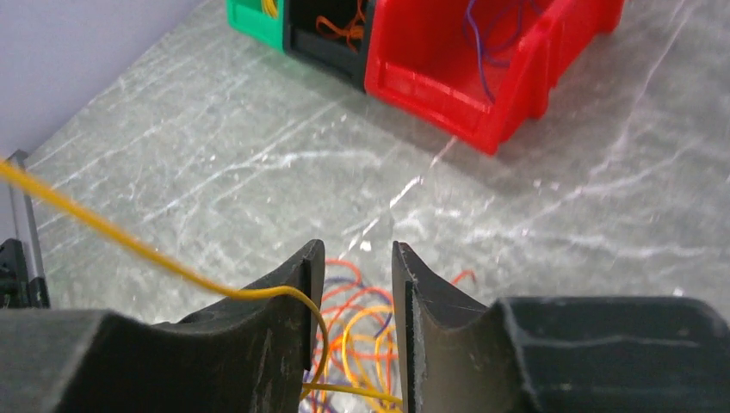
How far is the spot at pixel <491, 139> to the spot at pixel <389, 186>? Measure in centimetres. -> 8.4 cm
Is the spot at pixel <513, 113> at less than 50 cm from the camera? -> yep
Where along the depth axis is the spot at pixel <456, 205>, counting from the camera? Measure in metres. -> 0.255 m
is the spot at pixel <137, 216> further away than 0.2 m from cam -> yep
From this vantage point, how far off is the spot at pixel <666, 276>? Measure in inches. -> 7.6 in
